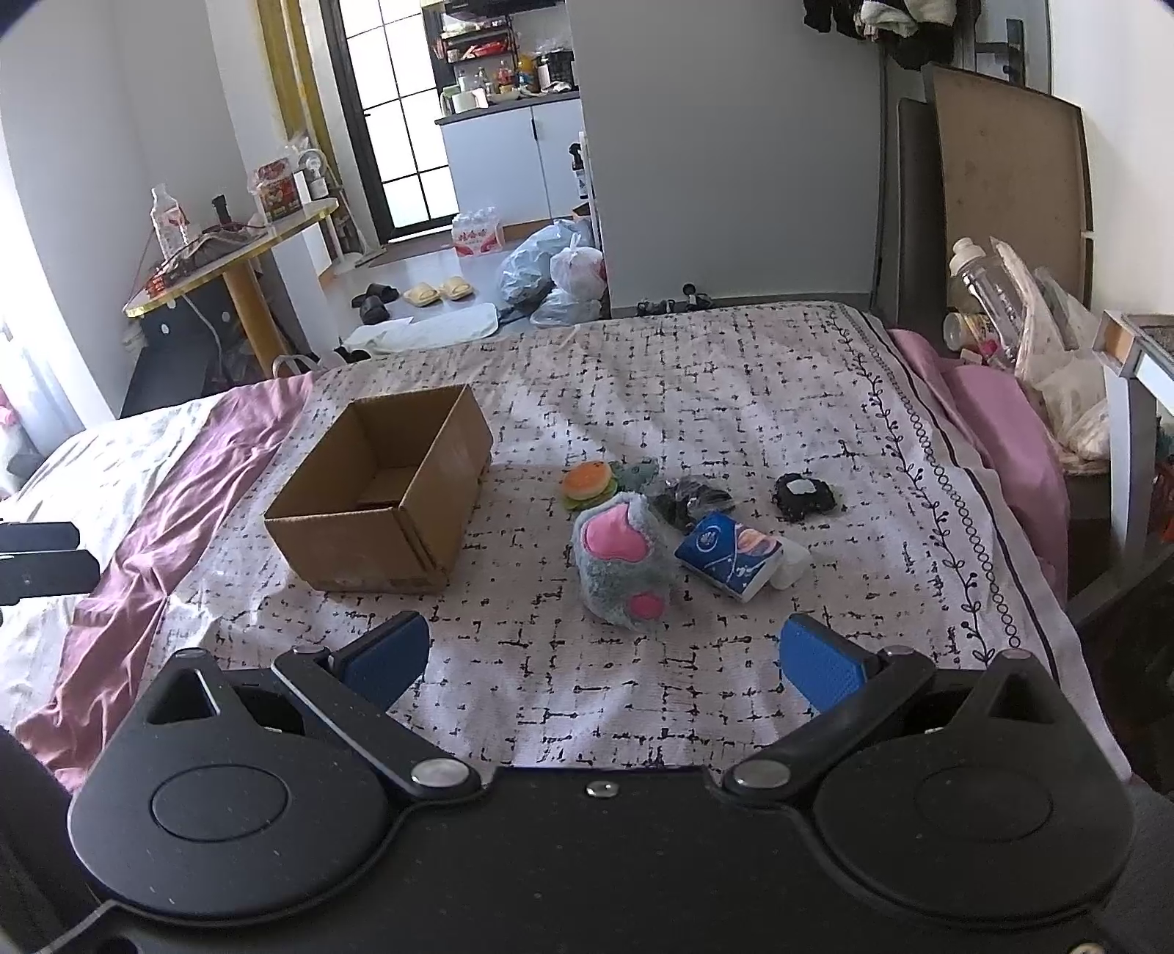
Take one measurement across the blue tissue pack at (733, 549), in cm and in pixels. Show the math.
Actual size ≈ 5.5 cm
Edge pixels: (709, 583), (749, 527)
Size in the image = √((749 − 709)² + (583 − 527)²) = 69 px
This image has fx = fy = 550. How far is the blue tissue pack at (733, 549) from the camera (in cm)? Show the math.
Distance from the camera = focal length × actual size ÷ size in the image = 550 × 5.5 ÷ 69 = 43.8 cm
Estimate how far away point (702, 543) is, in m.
0.431
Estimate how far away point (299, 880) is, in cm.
3.5
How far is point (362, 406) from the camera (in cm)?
58.3
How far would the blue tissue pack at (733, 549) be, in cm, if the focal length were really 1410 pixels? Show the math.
Distance from the camera = focal length × actual size ÷ size in the image = 1410 × 5.5 ÷ 69 = 112.4 cm
